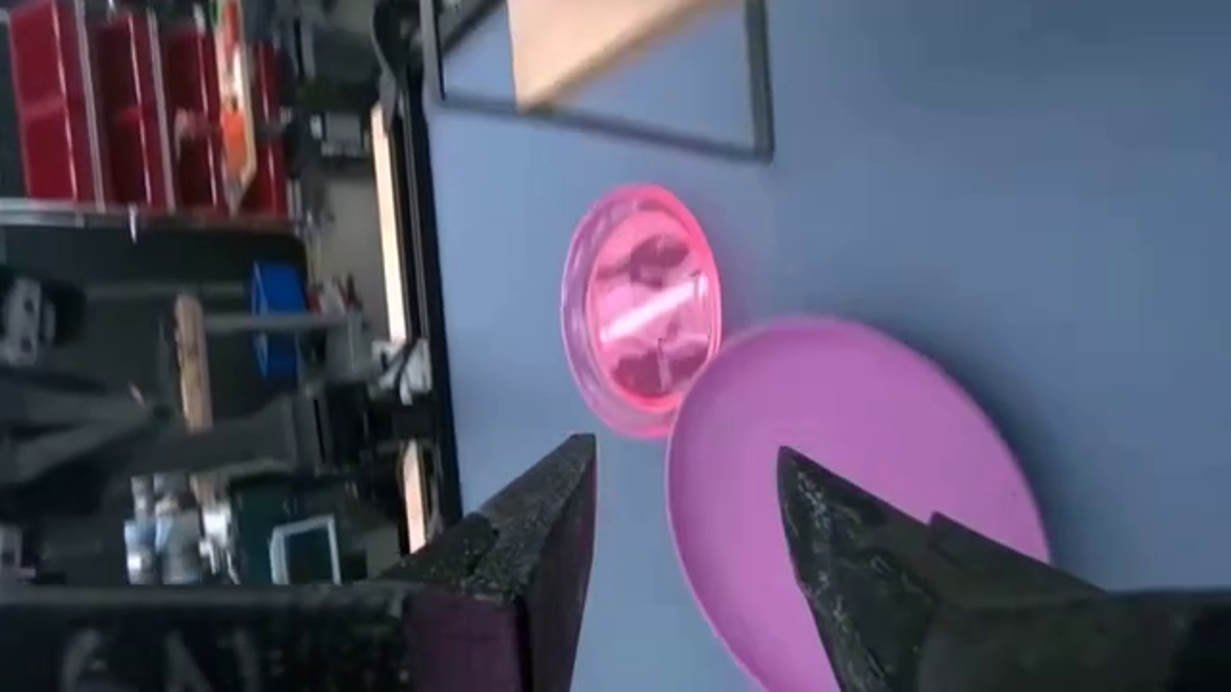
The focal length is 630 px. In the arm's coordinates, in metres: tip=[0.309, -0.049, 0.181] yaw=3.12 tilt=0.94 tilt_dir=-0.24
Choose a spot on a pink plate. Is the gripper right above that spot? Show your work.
Pink plate: pixel (639, 291)
Spot straight below the gripper: (1076, 346)
Gap right in the picture ≈ -0.241 m
Gap up in the picture ≈ 0.003 m
Picture right, in the arm's axes = (cos(yaw), sin(yaw)) = (cos(3.12), sin(3.12)) = (-1.000, 0.022)
Picture up, in the arm's axes = (-sin(yaw), cos(yaw)) = (-0.022, -1.000)
Move = gap right * picture right + gap up * picture up = -0.241 * (-1.000, 0.022) + 0.003 * (-0.022, -1.000) = (0.241, -0.008) m
Target = tip + move = (0.309, -0.049) + (0.241, -0.008) = (0.550, -0.057) m
Distance to move = sqrt(0.241^2 + (-0.008)^2) = 0.241 m
Lined up (within 0.02 m)? 0.241 >= 0.02, so no
